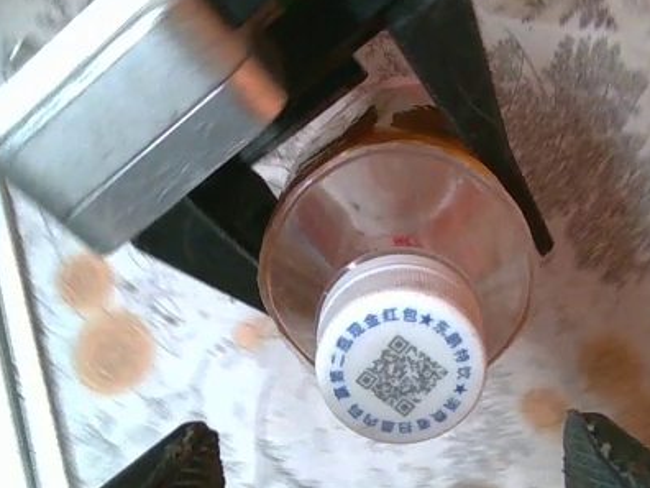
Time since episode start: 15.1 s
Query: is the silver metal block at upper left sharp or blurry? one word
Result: Blurry
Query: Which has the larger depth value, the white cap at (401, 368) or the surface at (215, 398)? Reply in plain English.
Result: I think the surface at (215, 398).
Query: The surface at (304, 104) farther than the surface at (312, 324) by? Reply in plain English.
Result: Roughly 4.1 centimetres.
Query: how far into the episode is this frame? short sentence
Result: This frame is 15.1 s into the episode.
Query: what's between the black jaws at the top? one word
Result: Bottle
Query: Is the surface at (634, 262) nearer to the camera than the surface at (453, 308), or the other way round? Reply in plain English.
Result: The surface at (453, 308), it seems.
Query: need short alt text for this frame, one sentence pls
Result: Overhead view of a white QR-code cap near black gripper jaws on a patterned surface.
